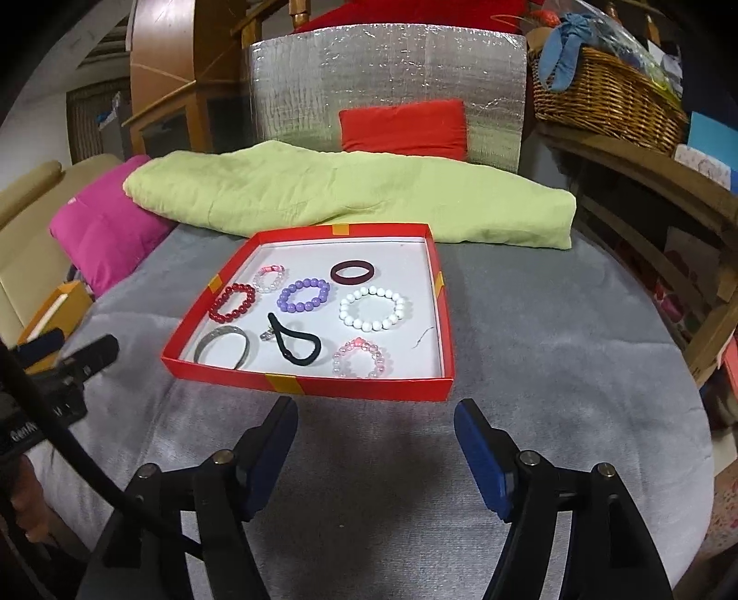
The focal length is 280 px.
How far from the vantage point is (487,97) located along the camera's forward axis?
0.637m

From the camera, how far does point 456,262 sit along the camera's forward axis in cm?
36.4

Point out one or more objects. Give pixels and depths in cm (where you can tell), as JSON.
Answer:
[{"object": "silver bangle", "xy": [223, 347]}, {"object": "black hair tie", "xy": [295, 345]}, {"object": "red tray", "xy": [314, 387], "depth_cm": 20.7}, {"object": "red bead bracelet", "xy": [232, 303]}, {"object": "wicker basket", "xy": [609, 99]}]

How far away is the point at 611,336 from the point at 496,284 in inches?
6.56

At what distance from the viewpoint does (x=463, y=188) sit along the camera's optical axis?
1.344 feet

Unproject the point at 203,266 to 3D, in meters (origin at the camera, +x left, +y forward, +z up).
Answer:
(0.276, 0.394, 0.095)

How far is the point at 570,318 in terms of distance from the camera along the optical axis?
28.0cm

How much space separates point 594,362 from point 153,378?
1.525 ft

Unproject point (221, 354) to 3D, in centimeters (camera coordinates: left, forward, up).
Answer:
(14.8, 24.8, -2.9)

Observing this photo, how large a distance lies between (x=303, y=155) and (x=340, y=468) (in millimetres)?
673

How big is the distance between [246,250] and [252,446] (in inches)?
14.34

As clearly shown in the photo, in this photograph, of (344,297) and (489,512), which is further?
(344,297)

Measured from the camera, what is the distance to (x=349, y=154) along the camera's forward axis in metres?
0.656

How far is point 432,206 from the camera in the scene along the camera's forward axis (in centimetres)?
40.7

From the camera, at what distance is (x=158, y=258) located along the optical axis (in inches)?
16.97

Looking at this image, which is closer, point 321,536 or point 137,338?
point 321,536

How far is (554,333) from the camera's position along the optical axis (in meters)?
0.263

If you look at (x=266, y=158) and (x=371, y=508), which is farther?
(x=266, y=158)
